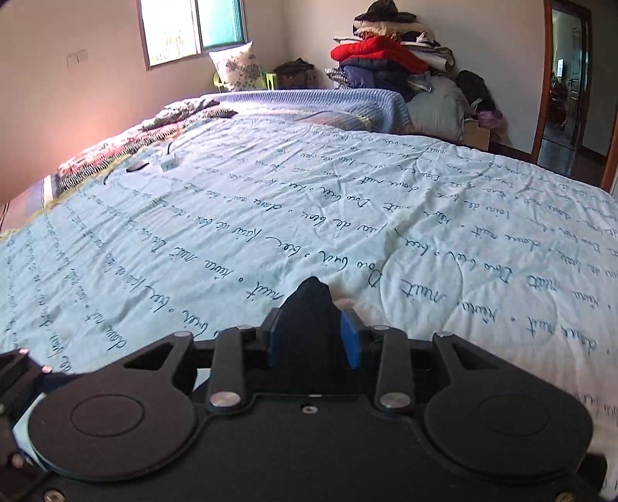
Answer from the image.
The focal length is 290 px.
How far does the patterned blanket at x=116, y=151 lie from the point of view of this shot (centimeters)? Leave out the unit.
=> 98.7
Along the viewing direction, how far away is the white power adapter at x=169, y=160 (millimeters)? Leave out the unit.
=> 603
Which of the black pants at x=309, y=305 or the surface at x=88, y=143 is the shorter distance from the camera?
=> black pants at x=309, y=305
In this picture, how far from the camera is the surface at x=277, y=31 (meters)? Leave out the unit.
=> 2.512
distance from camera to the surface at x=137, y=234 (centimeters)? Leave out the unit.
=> 37.4
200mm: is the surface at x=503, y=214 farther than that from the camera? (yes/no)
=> yes
